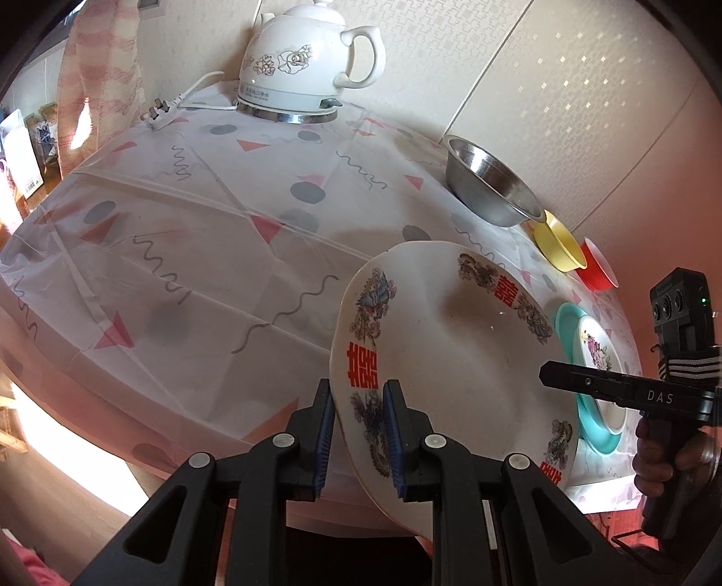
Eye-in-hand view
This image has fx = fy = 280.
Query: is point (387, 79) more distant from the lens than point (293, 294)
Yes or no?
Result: Yes
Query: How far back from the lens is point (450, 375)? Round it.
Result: 7 in
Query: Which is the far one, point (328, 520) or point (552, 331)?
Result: Point (552, 331)
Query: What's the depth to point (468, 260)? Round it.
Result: 8 in
